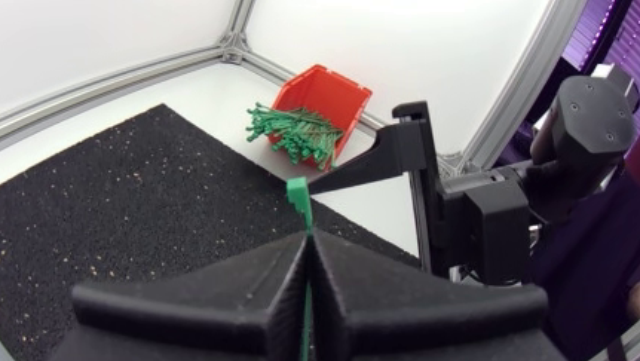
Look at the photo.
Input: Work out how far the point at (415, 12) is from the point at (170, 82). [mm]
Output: 591 millimeters.
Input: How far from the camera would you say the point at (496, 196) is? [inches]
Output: 6.1 inches.
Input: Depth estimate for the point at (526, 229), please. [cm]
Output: 13.9 centimeters.
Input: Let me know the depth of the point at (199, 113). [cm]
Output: 62.5 centimeters.
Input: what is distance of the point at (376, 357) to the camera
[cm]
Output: 3.9 centimeters.
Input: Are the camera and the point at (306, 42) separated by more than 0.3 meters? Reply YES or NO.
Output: YES.
